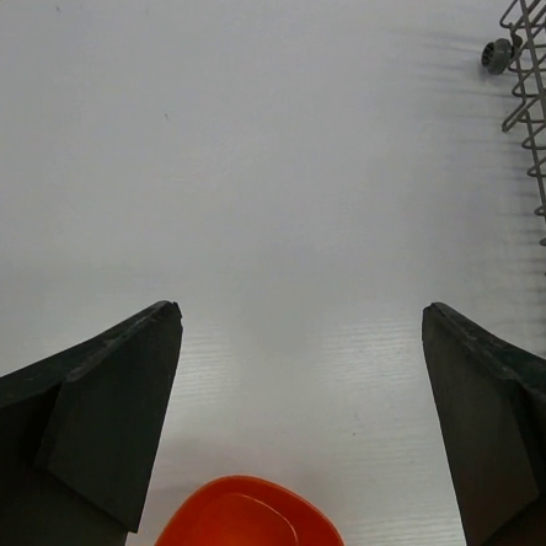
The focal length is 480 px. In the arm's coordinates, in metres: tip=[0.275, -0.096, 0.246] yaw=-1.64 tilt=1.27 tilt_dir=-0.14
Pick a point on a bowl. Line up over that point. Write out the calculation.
Bowl: pixel (247, 515)
Going straight down, the gripper lands at: (249, 390)
Offset right in the picture ≈ 0.003 m
Offset up in the picture ≈ -0.085 m
Picture right, in the arm's axes = (cos(yaw), sin(yaw)) = (cos(-1.64), sin(-1.64)) = (-0.069, -0.998)
Picture up, in the arm's axes = (-sin(yaw), cos(yaw)) = (0.998, -0.069)
Move = offset right × picture right + offset up × picture up = 0.003 × (-0.069, -0.998) + (-0.085) × (0.998, -0.069) = (-0.085, 0.003) m
Target = tip + move = (0.275, -0.096) + (-0.085, 0.003) = (0.190, -0.093) m
Distance to move = √((-0.085)² + 0.003²) = 0.085 m
Lined up before moving (within 0.02 m)? 0.085 ≥ 0.02, so no
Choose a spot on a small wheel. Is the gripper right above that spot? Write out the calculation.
Small wheel: pixel (496, 54)
Going straight down, the gripper lands at: (249, 390)
Offset right in the picture ≈ 0.230 m
Offset up in the picture ≈ 0.330 m
Picture right, in the arm's axes = (cos(yaw), sin(yaw)) = (cos(-1.64), sin(-1.64)) = (-0.069, -0.998)
Picture up, in the arm's axes = (-sin(yaw), cos(yaw)) = (0.998, -0.069)
Move = offset right × picture right + offset up × picture up = 0.230 × (-0.069, -0.998) + 0.330 × (0.998, -0.069) = (0.313, -0.252) m
Target = tip + move = (0.275, -0.096) + (0.313, -0.252) = (0.588, -0.348) m
Distance to move = √(0.313² + (-0.252)²) = 0.402 m
Lined up (within 0.02 m)? 0.402 ≥ 0.02, so no
